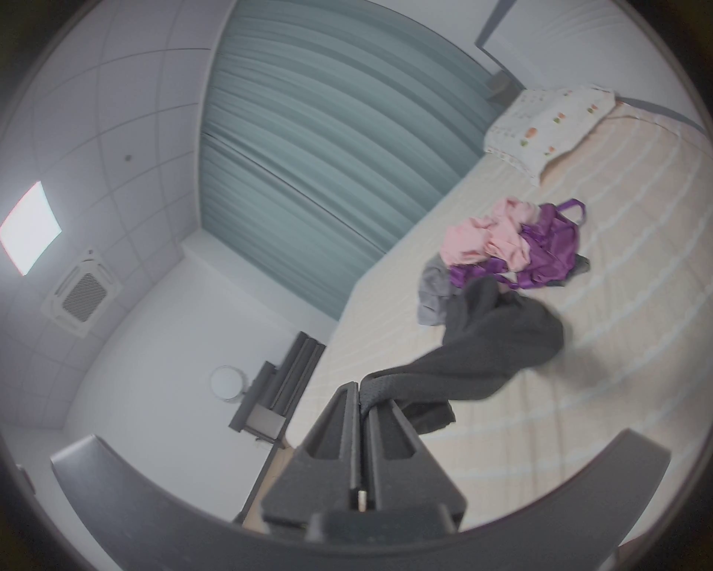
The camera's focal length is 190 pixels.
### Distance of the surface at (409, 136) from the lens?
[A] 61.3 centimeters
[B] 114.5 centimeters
[B] 114.5 centimeters

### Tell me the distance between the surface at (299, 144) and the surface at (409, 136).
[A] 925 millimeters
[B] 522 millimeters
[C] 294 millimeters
[A] 925 millimeters

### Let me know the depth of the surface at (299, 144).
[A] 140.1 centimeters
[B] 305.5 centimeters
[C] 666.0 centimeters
[A] 140.1 centimeters

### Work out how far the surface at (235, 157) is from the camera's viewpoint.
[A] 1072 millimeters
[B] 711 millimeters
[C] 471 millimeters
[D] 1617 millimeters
[D] 1617 millimeters

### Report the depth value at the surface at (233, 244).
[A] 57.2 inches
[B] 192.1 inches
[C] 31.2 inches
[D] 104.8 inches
[D] 104.8 inches

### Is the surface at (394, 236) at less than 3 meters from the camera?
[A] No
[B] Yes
[B] Yes

